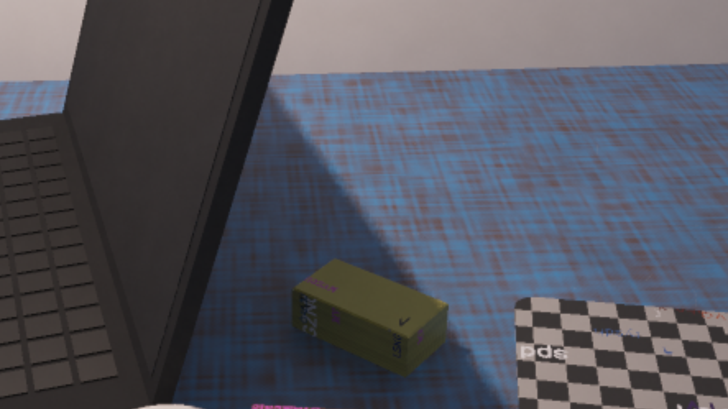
distance from camera to point column 447, row 399: 45.5 cm
distance from camera to point column 326, row 324: 48.2 cm
distance from camera to point column 89, row 20: 63.2 cm
distance from camera to point column 362, row 140: 67.6 cm
distance from camera to point column 502, row 148: 67.1 cm
distance from camera to point column 59, row 71: 89.3 cm
est. distance point column 89, row 20 to point column 59, row 71: 27.8 cm
point column 40, row 330 depth estimate: 46.5 cm
